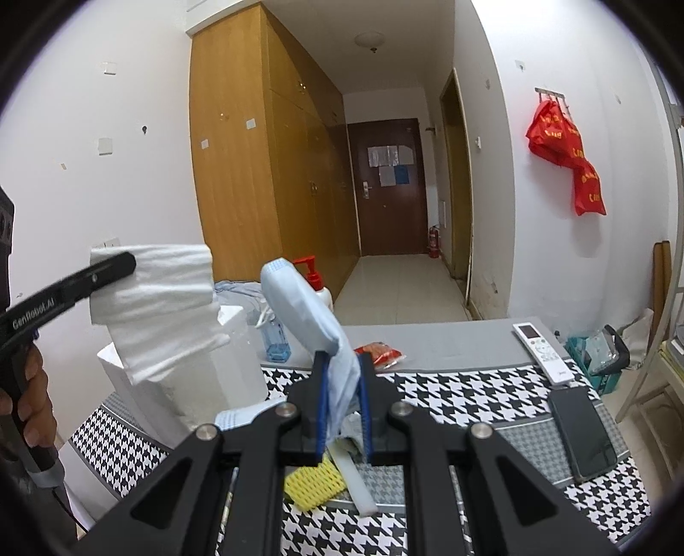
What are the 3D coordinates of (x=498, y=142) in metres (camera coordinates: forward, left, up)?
(1.061, -0.841, 0.801)

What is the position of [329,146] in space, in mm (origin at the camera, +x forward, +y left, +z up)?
(2497, 135, 1550)

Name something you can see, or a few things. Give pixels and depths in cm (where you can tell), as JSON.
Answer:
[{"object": "yellow sponge", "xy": [314, 483], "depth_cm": 22.6}, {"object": "remote", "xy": [541, 350], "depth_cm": 35.9}, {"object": "red-pump bottle", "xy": [316, 282]}, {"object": "white foam box", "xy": [231, 367], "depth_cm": 31.0}, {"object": "light blue cloth", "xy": [308, 308], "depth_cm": 12.6}, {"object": "red snack packet", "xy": [380, 352], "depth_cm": 43.7}]

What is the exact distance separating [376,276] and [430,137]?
2168 mm

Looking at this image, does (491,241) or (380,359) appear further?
(491,241)

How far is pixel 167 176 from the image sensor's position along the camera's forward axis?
46.91 inches

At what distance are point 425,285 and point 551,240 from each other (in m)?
1.700

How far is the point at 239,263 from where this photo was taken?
5.245 feet

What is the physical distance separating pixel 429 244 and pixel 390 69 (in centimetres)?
249.8

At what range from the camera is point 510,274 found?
46.43 inches

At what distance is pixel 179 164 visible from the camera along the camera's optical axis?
127.5 cm

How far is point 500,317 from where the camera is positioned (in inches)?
52.57

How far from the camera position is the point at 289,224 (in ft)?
5.190

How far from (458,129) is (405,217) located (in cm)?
168.8

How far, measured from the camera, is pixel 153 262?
16.9cm

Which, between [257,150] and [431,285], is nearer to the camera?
[257,150]

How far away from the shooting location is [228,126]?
1250 mm

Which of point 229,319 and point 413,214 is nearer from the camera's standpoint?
point 229,319
